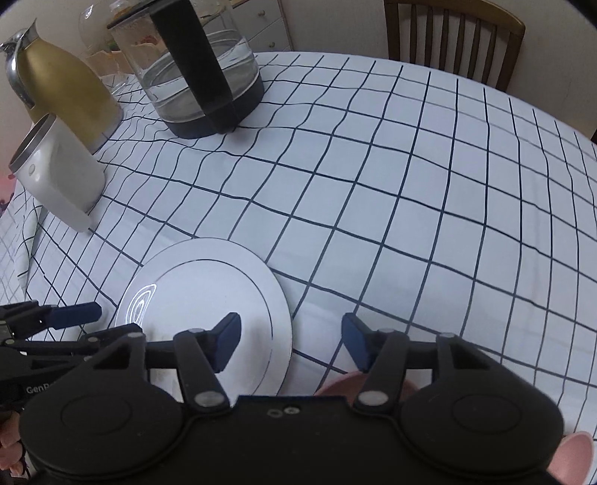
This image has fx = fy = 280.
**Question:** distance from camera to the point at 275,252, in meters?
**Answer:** Somewhere near 0.212m.

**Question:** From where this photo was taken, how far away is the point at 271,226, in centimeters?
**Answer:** It's 22.1cm away.

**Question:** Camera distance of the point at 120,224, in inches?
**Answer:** I'd estimate 10.5in.

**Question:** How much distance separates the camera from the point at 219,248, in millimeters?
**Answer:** I'd say 223mm.

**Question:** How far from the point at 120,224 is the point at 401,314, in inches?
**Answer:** Close to 11.4in.

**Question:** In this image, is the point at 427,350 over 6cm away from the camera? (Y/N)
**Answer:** Y

